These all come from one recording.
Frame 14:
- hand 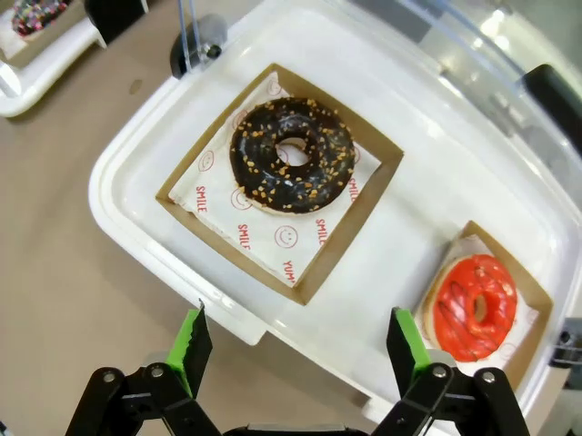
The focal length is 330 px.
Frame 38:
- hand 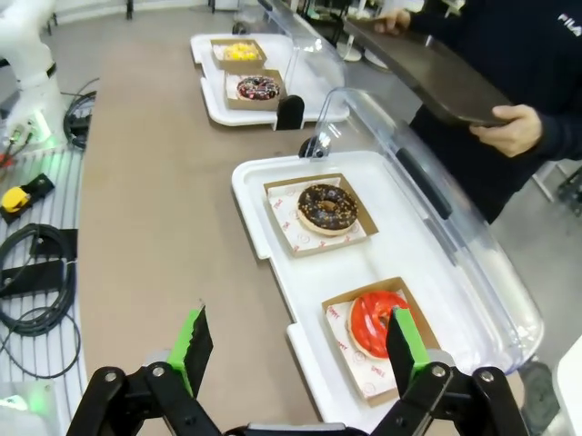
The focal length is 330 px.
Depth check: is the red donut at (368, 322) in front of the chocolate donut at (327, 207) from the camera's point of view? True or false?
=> True.
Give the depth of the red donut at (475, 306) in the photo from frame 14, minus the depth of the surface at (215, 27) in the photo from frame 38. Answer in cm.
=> -273.8 cm.
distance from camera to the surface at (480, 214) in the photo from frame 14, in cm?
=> 28.4 cm.
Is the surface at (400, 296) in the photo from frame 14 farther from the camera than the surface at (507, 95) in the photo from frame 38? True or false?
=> False.
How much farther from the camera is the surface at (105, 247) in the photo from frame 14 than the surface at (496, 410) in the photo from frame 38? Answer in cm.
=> 16.8 cm.
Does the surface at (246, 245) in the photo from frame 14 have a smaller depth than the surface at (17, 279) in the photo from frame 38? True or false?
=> True.
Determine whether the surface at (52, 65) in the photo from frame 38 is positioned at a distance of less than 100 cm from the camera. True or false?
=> True.
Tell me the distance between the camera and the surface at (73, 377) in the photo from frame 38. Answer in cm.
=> 41.7 cm.
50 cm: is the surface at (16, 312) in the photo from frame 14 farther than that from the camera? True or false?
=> False.
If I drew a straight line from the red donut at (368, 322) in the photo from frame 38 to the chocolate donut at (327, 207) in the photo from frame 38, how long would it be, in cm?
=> 19.0 cm.
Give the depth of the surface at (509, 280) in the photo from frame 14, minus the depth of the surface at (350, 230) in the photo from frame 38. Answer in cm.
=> -26.7 cm.
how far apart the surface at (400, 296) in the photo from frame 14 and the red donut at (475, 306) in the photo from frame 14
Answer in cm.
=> 6.5 cm.
